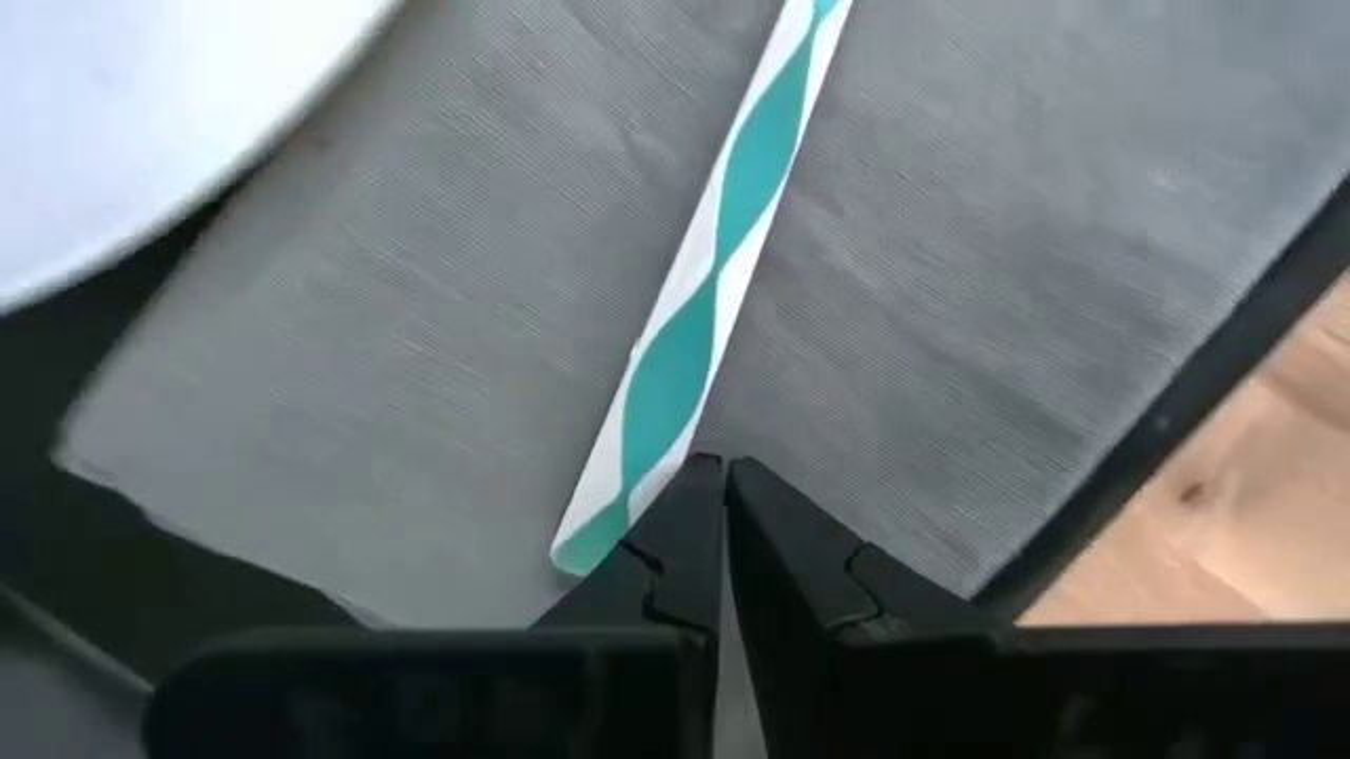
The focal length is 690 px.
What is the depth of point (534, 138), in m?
0.099
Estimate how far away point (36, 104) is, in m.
0.102
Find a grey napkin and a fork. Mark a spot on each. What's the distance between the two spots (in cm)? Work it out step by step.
Grey napkin: pixel (927, 317), depth: about 10.1 cm
Fork: pixel (718, 275), depth: about 10.4 cm
Difference across the image: about 3.1 cm
Depth difference = 10.4 - 10.1 = 0.3 cm
Distance = sqrt(difference across the image^2 + depth difference^2) = sqrt(3.1^2 + 0.3^2) = 3.1 cm
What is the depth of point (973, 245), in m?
0.100
